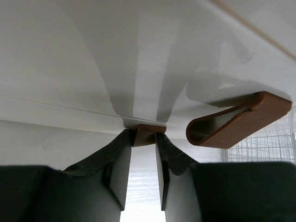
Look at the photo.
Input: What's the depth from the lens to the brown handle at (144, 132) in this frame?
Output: 13.7 centimetres.
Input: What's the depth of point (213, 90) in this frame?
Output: 6.7 centimetres.
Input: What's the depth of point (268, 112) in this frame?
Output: 6.3 centimetres.
